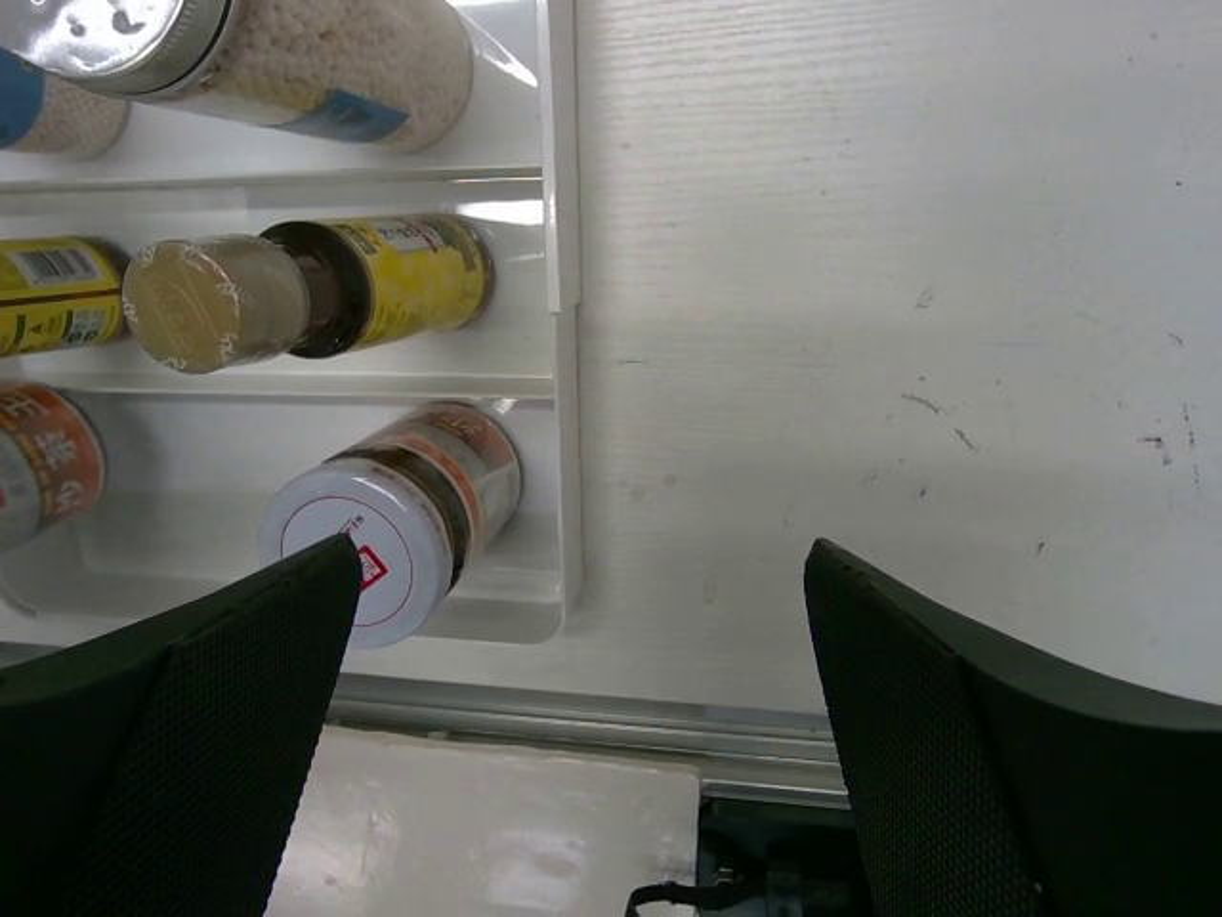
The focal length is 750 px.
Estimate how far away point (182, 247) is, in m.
0.152
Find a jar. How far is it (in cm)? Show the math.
Pixel: (426, 491)
Endpoints: (337, 455), (463, 569)
Apparent size = sqrt((463 - 337)**2 + (569 - 455)**2) = 170 px
True size ~ 5.4 cm
Depth = focal length * true size / apparent size = 750 * 5.4 / 170 = 23.8 cm
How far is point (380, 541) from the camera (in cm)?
22.9
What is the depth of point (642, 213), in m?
0.283
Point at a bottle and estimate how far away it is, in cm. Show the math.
Pixel: (316, 291)
Endpoints: (300, 223), (316, 357)
Apparent size = sqrt((316 - 300)**2 + (357 - 223)**2) = 135 px
True size ~ 3.4 cm
Depth = focal length * true size / apparent size = 750 * 3.4 / 135 = 18.9 cm
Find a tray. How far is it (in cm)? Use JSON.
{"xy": [201, 449], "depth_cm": 33.9}
